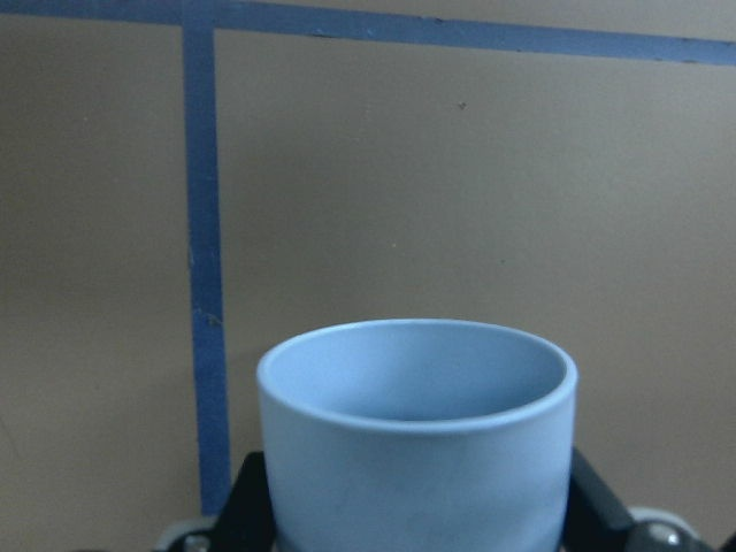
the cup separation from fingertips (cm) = 7
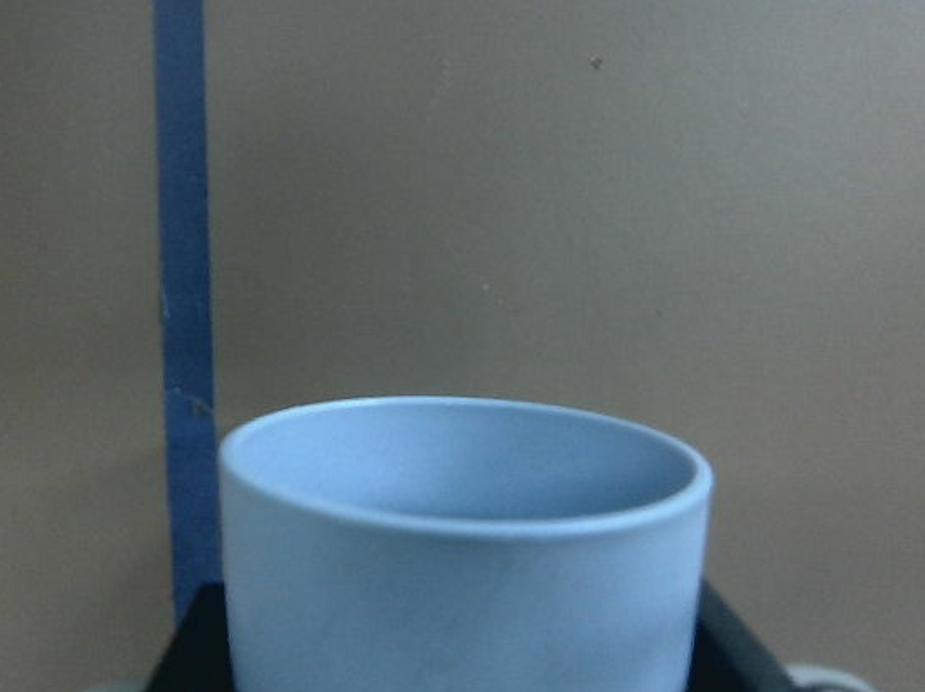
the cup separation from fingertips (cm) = 7
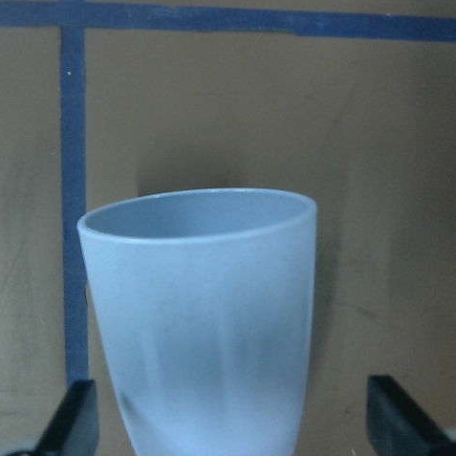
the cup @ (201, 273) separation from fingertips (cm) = 6
